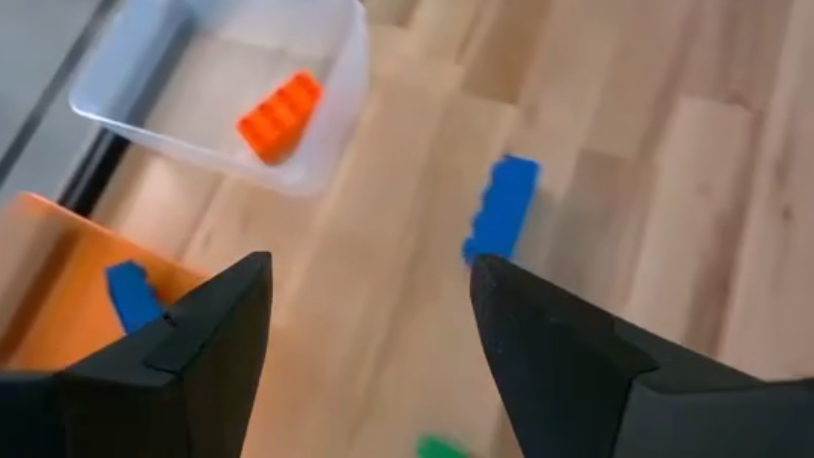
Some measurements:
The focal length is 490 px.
Query: left or right of the jaws: the orange bin near (28, 293)
Reply in plain English.
Result: I'm going with left.
Query: displacement to the blue block near (131, 293), fingertip origin, gripper axes
Reply in plain English.
Result: To get to the blue block near (131, 293): 140 mm to the left, 110 mm down and 172 mm forward.
Query: Estimate the distance between the fingertips and the red block near (279, 119). Reply in plain English.
Result: Distance is 242 mm.
Query: What's the along-axis gap between the gripper tips and the orange bin near (28, 293)? Reply in plain English.
Result: 209 mm more.
